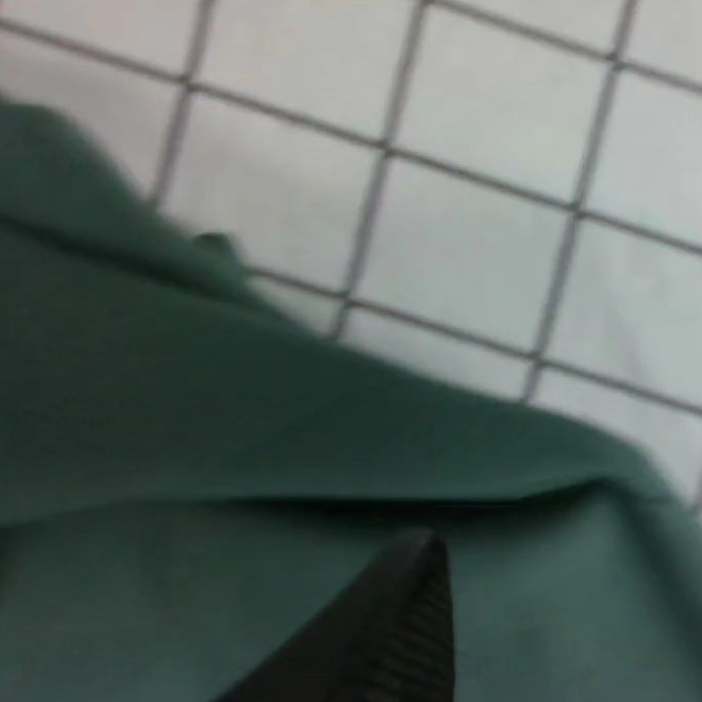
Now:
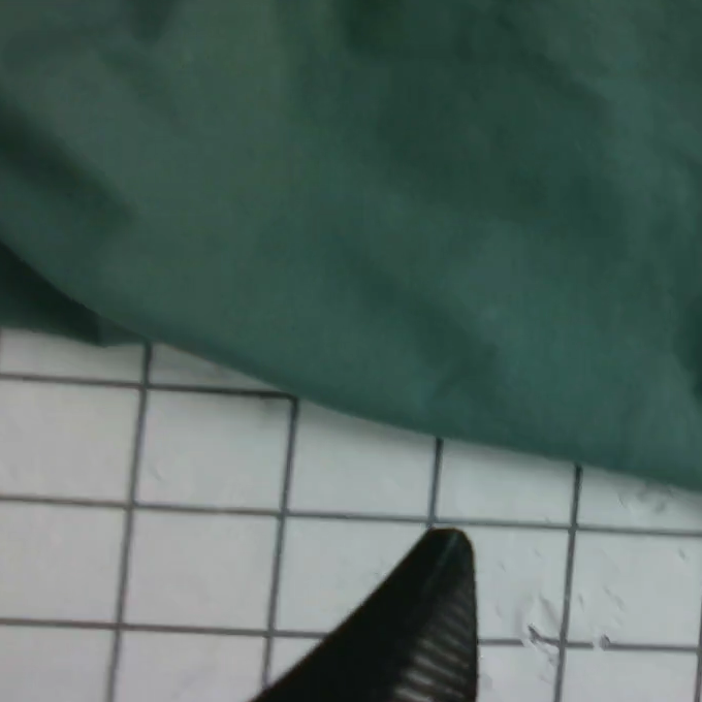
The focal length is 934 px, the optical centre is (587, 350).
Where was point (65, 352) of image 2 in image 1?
out of view
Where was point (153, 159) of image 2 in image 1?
out of view
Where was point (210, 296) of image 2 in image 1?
out of view
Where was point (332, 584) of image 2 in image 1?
out of view
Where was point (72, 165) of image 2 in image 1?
out of view
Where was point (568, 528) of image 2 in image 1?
out of view
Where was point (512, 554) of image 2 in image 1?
out of view
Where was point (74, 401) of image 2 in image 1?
out of view
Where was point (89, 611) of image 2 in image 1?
out of view
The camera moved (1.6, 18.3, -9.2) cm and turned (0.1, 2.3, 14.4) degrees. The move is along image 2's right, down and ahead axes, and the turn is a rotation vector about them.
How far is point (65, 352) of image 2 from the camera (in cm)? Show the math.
In image 1: out of view, so can't triangulate
Depth by eye: about 30.6 cm
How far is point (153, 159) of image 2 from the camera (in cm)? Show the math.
In image 1: out of view, so can't triangulate
Depth by eye: about 27.6 cm
